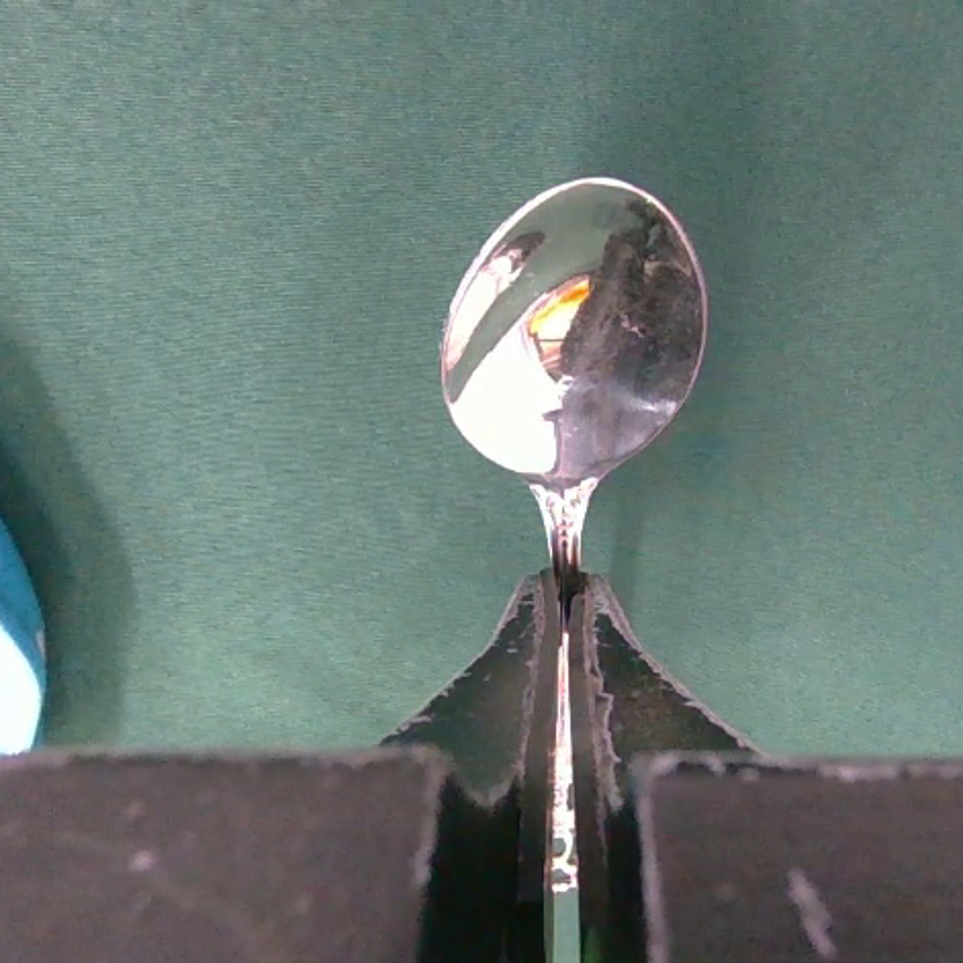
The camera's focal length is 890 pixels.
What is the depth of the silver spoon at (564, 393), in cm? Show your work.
Physical span ≈ 3.2 cm
Edge pixels: (444, 333), (652, 438)
Span in the image = sqrt((652 - 444)^2 + (438 - 333)^2) = 233 px
Distance from the camera = focal length * physical span / span in the image = 890 * 3.2 / 233 = 12.2 cm
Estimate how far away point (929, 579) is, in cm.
18.1
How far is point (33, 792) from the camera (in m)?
0.03
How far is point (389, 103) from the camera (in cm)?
13.2
